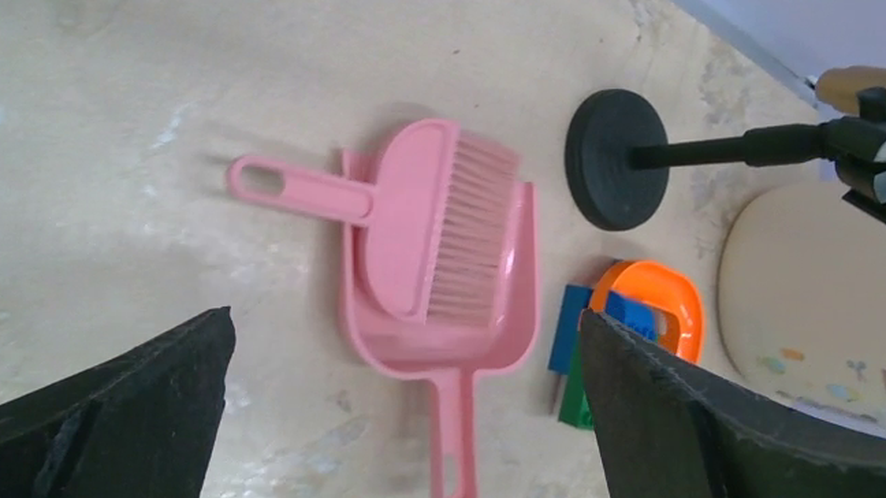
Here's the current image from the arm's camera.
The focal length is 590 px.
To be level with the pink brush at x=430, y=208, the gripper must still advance 0.17 m.
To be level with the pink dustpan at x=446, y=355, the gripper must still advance 0.11 m.
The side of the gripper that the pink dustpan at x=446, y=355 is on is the right.
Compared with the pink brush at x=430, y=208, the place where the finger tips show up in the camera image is lower.
